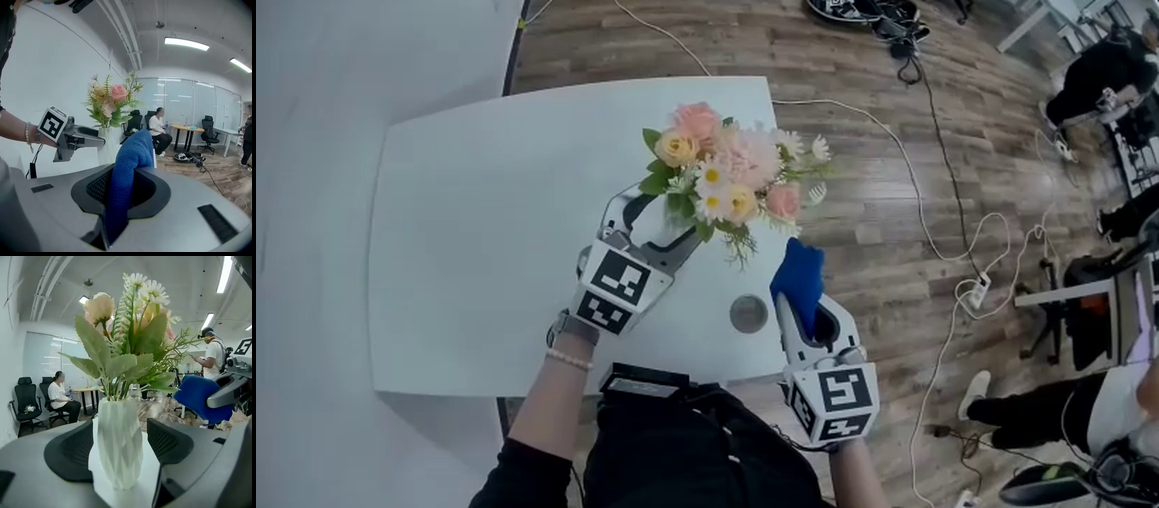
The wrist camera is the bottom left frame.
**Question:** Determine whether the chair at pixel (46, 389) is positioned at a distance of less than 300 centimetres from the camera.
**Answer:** yes

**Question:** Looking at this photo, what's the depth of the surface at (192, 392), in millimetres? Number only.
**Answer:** 147

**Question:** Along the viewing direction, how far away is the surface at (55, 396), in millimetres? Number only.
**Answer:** 1439

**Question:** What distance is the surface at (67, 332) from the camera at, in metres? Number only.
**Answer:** 2.148

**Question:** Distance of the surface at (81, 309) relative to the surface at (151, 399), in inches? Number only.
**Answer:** 180.3

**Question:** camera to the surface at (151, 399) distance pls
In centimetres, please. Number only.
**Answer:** 350.2

